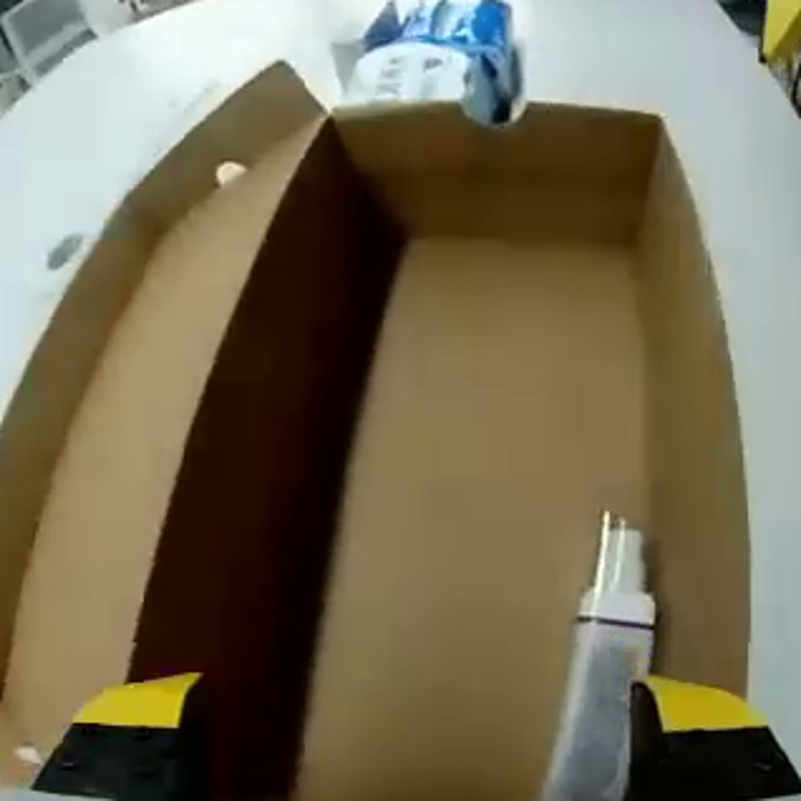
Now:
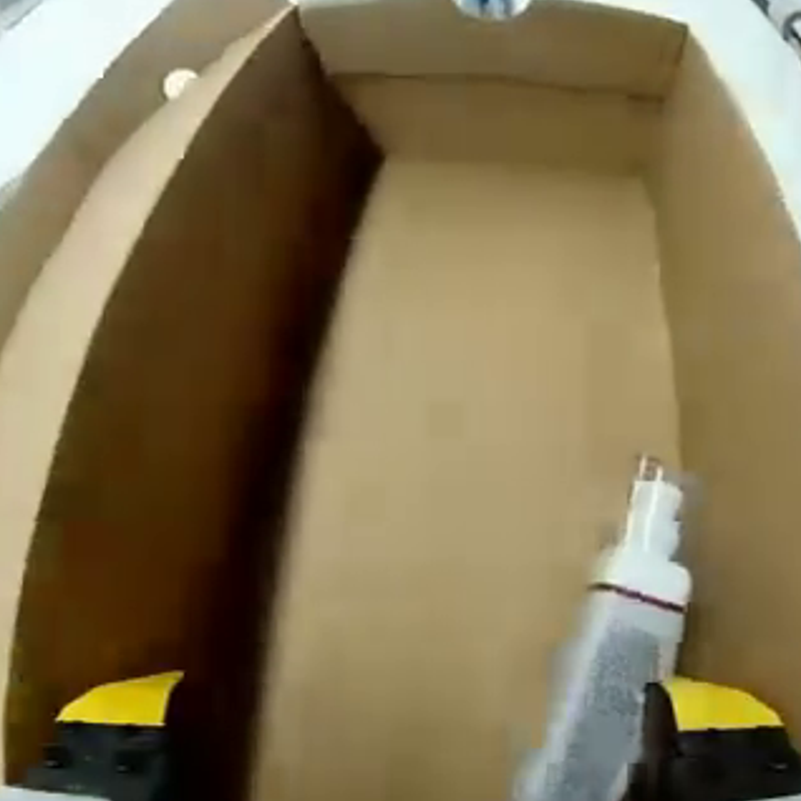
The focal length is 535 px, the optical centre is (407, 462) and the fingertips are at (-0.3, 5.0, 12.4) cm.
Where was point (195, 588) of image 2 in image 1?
[265, 598]
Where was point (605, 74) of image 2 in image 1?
[593, 163]
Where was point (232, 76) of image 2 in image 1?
[286, 187]
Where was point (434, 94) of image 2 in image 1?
[448, 181]
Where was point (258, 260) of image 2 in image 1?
[311, 340]
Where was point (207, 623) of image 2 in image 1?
[274, 626]
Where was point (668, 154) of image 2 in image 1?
[648, 233]
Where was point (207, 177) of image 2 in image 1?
[270, 271]
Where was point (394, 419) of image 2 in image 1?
[420, 466]
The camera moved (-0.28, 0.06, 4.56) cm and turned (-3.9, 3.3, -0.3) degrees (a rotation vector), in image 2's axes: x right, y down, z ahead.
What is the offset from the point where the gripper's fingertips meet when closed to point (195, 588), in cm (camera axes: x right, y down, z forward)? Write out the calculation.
Match in image 1: (265, 598)
Lens distortion: too large to triangulate
Estimated depth ≈ 14.2 cm
Right of the camera ≈ -6.1 cm
Down from the camera ≈ 3.6 cm
From the fingertips = (right, down, depth) - fingertips = (-6.1, 3.6, 14.2) - (-0.3, 5.0, 12.4) = (-5.8, -1.4, 1.8) cm
Between the fingers? no
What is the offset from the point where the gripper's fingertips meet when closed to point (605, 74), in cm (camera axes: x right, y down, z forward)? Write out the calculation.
Match in image 1: (593, 163)
Lens distortion: too large to triangulate
Estimated depth ≈ 15.9 cm
Right of the camera ≈ 7.8 cm
Down from the camera ≈ -15.3 cm
From the fingertips = (right, down, depth) - fingertips = (7.8, -15.3, 15.9) - (-0.3, 5.0, 12.4) = (8.1, -20.3, 3.5) cm
Between the fingers? no
